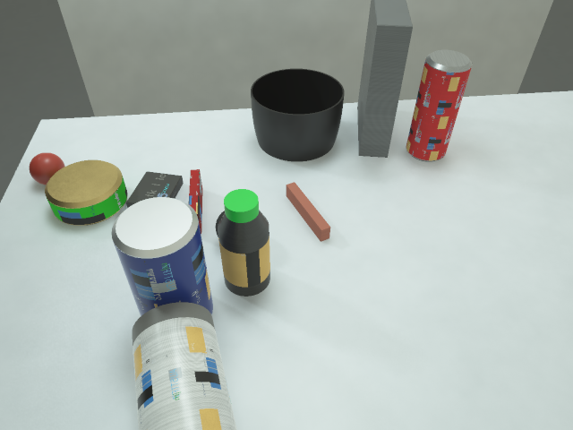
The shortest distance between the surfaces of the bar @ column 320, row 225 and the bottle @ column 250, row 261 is 6.9 cm.
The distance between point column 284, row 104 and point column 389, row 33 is 20.9 cm.
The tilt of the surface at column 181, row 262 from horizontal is 90 deg.
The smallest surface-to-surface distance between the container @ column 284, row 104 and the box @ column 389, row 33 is 2.7 cm.
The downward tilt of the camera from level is 44 deg.
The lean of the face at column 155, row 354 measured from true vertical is 67 deg.
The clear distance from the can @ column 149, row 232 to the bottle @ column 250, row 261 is 2.0 cm.
